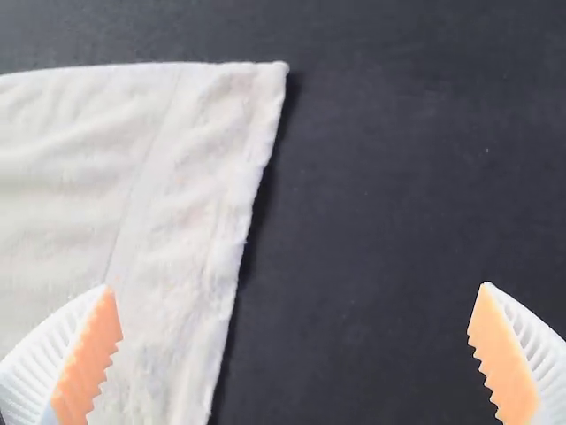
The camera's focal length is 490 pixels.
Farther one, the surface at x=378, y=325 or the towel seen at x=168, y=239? The towel seen at x=168, y=239.
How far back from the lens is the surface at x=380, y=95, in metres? 0.308 m.
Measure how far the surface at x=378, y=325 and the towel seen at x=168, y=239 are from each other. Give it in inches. 5.2 in.
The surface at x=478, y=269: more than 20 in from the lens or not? No.
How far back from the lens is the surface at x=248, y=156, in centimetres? 29.9 cm.
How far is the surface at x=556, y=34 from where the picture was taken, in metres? 0.315 m.
